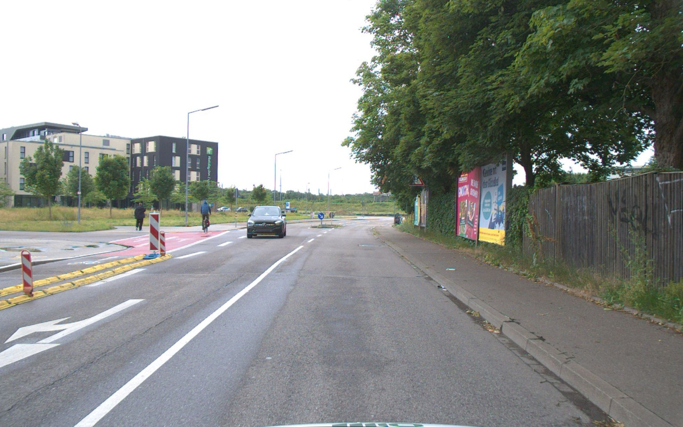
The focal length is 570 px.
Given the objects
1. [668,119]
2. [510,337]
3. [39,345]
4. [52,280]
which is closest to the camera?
[39,345]

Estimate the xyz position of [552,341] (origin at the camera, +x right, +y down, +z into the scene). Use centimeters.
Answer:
(224, 137, 625)

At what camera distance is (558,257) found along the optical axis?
13107 millimetres

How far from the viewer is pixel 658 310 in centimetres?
757

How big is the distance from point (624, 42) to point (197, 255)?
45.3 ft

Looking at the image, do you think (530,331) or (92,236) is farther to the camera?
(92,236)

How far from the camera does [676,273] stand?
8497 mm

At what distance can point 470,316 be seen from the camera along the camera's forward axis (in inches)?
332

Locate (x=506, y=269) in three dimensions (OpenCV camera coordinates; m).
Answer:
(3.82, 1.37, 13.81)

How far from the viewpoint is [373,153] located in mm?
30332

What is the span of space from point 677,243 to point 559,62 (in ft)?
10.3

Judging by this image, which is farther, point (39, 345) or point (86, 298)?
point (86, 298)

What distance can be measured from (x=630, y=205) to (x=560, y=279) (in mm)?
1898

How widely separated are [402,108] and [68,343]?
1554 cm

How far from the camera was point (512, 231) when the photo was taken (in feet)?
53.5

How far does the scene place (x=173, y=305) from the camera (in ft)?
29.0

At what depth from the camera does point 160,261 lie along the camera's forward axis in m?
15.6

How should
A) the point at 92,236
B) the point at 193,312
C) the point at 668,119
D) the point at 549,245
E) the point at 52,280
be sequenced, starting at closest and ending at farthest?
the point at 193,312 < the point at 668,119 < the point at 52,280 < the point at 549,245 < the point at 92,236

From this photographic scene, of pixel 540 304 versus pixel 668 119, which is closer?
pixel 540 304

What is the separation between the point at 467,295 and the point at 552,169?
41.5 feet

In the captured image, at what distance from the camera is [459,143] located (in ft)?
56.7

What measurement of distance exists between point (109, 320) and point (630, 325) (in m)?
6.65

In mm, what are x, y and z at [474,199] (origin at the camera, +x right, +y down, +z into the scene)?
(4770, -387, 21546)
